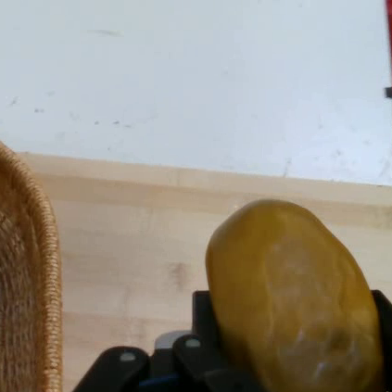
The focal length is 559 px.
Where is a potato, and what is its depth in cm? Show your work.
Pixel: (295, 307)
Edge pixels: (215, 314), (371, 296)
Apparent span = sqrt((371 - 215)**2 + (314 - 296)**2) = 157 px
Physical span ~ 4.5 cm
Depth = focal length * physical span / apparent span = 559 * 4.5 / 157 = 16.0 cm
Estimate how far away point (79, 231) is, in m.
0.446
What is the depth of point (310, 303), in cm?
15.0
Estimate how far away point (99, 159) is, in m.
0.488
